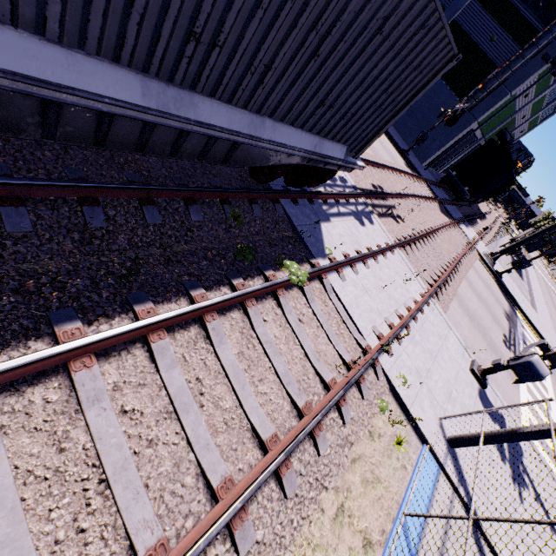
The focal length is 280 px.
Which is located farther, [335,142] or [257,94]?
[335,142]

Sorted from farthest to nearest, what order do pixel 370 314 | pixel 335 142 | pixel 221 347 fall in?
pixel 370 314 → pixel 335 142 → pixel 221 347

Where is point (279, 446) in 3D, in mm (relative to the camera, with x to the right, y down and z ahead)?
(16, 2117, 3482)

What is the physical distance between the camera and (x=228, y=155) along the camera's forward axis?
14.5ft

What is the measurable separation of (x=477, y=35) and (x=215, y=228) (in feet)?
100

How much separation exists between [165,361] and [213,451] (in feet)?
3.67

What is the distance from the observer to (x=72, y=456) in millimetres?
2432

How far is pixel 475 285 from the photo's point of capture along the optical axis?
53.1 ft

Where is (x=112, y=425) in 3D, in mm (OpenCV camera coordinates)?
(-1578, 1404, 2650)

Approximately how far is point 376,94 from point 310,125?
1409 millimetres

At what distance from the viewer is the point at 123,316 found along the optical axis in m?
3.24

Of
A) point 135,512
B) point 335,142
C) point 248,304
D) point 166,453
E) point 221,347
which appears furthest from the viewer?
point 335,142

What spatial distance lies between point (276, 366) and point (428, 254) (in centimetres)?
1113

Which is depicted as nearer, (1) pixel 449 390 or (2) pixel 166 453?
(2) pixel 166 453

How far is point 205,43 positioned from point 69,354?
342 centimetres

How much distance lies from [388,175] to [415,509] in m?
15.5

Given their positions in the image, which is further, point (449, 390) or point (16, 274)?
point (449, 390)

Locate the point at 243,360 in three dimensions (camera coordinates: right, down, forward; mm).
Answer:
(-489, 1182, 3959)

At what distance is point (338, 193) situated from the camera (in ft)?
28.7

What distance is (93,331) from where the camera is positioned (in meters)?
2.99

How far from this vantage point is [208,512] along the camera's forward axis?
9.23 ft

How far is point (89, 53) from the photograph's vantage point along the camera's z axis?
2.45 metres

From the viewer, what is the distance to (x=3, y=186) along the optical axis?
301 centimetres
